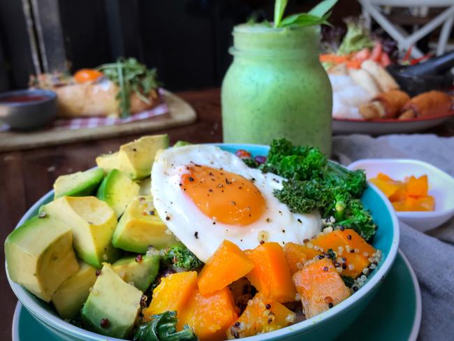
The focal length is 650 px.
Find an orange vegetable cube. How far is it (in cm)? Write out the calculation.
Location: (343, 249)
Endpoints: (310, 240), (370, 256)
Size in the image = sqrt((370 - 310)^2 + (256 - 240)^2) = 62 px
Physical size ≈ 3.1 cm
Distance from the camera = focal length * physical size / size in the image = 650 * 3.1 / 62 = 32.5 cm
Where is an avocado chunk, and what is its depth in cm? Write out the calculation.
Location: (40, 255)
Endpoints: (38, 297), (43, 214)
Size in the image = sqrt((43 - 38)^2 + (297 - 214)^2) = 83 px
Physical size ≈ 3.9 cm
Distance from the camera = focal length * physical size / size in the image = 650 * 3.9 / 83 = 30.5 cm
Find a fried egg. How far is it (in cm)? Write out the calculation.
Location: (223, 202)
Endpoints: (151, 175), (315, 234)
Size in the image = sqrt((315 - 151)^2 + (234 - 175)^2) = 174 px
Physical size ≈ 9.3 cm
Distance from the camera = focal length * physical size / size in the image = 650 * 9.3 / 174 = 34.7 cm
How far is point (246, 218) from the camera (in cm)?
34.4
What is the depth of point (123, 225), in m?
0.329
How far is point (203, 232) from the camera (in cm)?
33.8
